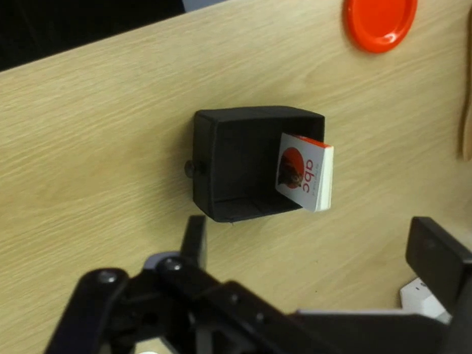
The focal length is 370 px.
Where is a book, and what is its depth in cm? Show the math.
Position in the image: (304, 172)
Opposite edges: (301, 207), (309, 138)
Span in the image = √((309 − 301)² + (207 − 138)²) = 69 px
True span ≈ 9.9 cm
Distance from the camera = focal length × true span ÷ span in the image = 370 × 9.9 ÷ 69 = 53.1 cm
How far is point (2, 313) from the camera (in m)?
0.469
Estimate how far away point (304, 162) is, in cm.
51.6
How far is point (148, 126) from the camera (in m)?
0.471
